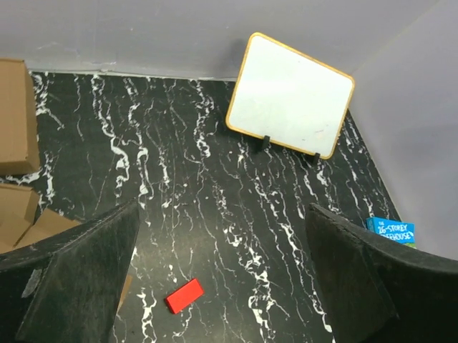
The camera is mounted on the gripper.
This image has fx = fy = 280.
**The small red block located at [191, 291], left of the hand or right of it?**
left

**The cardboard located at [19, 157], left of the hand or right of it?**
left

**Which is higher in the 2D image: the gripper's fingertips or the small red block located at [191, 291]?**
The gripper's fingertips.

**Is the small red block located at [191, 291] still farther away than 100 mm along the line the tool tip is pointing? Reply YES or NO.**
NO.

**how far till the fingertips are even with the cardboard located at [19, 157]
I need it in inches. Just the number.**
7

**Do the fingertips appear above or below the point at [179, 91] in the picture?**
Below.

